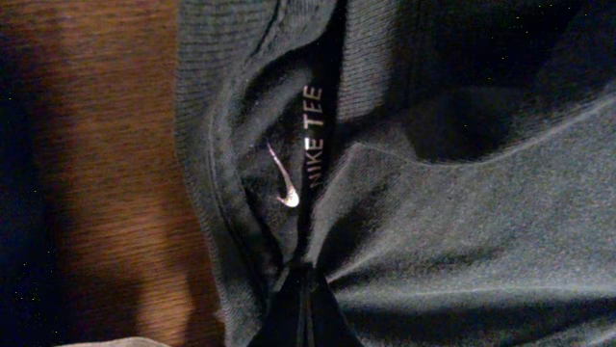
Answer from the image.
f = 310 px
How far away does the point at 141,207 sit from the point where this was shot?
A) 2.4 centimeters
B) 8.8 centimeters
C) 4.6 centimeters
=> B
How far away does the point at 254,95 sit from the point where this was shot?
A) 8.3 centimeters
B) 16.4 centimeters
C) 23.0 centimeters
D) 11.7 centimeters
=> A
How far away does the point at 101,276 sit from the point where this was shot?
A) 20.2 centimeters
B) 43.5 centimeters
C) 9.3 centimeters
=> C
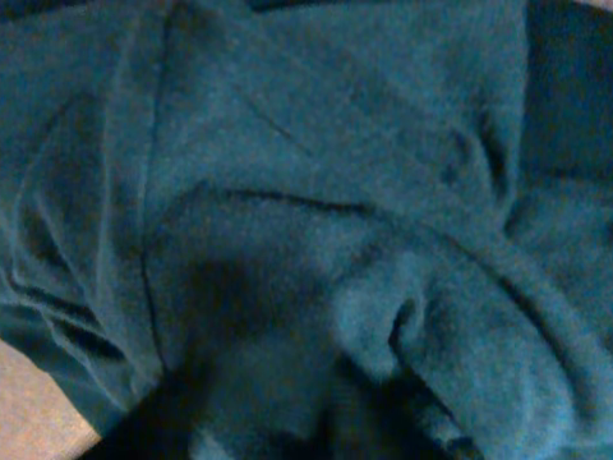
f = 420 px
How far away does the point at 364,389 sit from the point where this was shot?
A) 7.9 centimeters
B) 14.9 centimeters
=> A
How far away does the point at 496,93 sit from the point where this was shot?
A) 58.7 centimeters
B) 34.6 centimeters
C) 20.4 centimeters
D) 12.1 centimeters
=> D
How far away does the point at 506,156 sit from the point where this was shot?
A) 12.4 centimeters
B) 21.4 centimeters
=> A
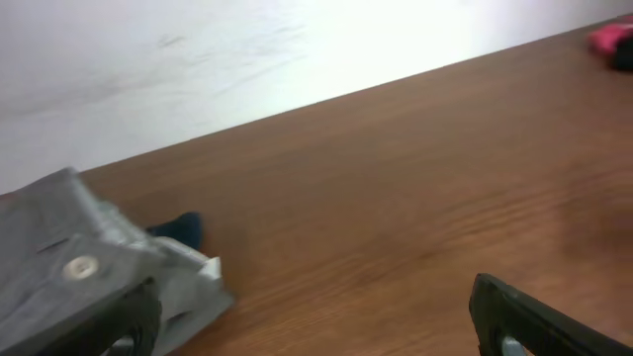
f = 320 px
How far away does the point at 461,124 sit from the point where this was shot?
A) 126.8 centimeters
B) 77.7 centimeters
C) 29.2 centimeters
D) 47.6 centimeters
=> D
How far away does the point at 358,307 sit from the point where this was shot?
A) 49.4 centimeters
B) 26.8 centimeters
=> B
How far away does the point at 147,221 sit from the point where this was shot?
A) 86.1 centimeters
B) 371.3 centimeters
C) 41.5 centimeters
D) 178.8 centimeters
=> C
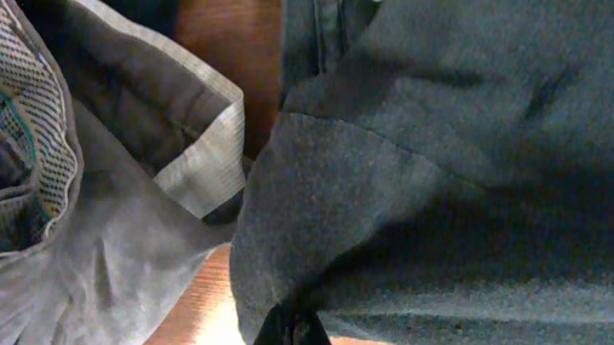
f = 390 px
How far away does the point at 499,339 sit from the point where this was shot?
A) 13.7 centimeters
B) 28.0 centimeters
=> A
How far away does the point at 259,236 sit from the point where this was shot?
A) 18.4 centimeters
B) 12.2 centimeters
=> B
How far away does the point at 38,300 sit from the point where this was shot?
A) 11.2 centimeters
B) 21.4 centimeters
C) 3.1 centimeters
D) 5.9 centimeters
=> A
